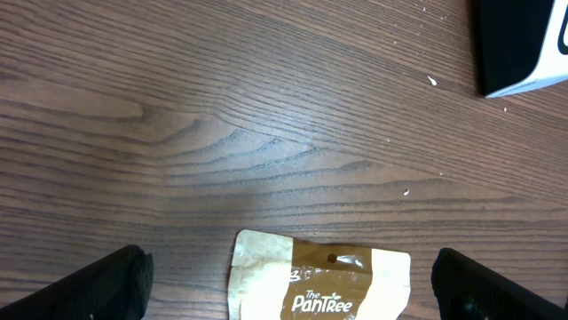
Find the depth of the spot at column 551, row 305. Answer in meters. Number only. 0.060
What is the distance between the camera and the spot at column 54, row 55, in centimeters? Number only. 18.4
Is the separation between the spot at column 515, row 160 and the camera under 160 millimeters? no
